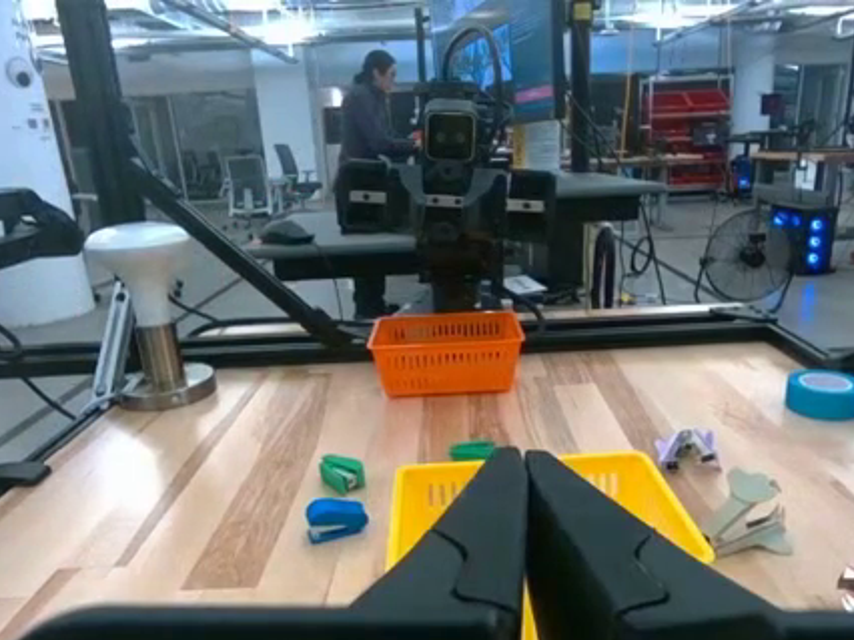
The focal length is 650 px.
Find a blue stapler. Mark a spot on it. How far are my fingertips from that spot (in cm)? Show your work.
Where the fingertips would meet: pixel (524, 476), depth ≈ 10.9 cm
Blue stapler: pixel (333, 514), depth ≈ 41.9 cm
Forward = object depth - fingertip depth = 41.9 - 10.9 = 31.0 cm
Right of the fingertips ≈ -9.3 cm
Down from the fingertips ≈ 7.8 cm
Distance = √(forward² + right² + down²) = √(31.0² + (-9.3)² + 7.8²) = 33.3 cm
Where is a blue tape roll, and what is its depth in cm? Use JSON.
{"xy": [824, 392], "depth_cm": 55.7}
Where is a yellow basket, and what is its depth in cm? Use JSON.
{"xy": [624, 474], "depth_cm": 39.4}
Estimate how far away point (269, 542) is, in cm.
42.5
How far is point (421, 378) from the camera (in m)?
0.641
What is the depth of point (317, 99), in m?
4.629
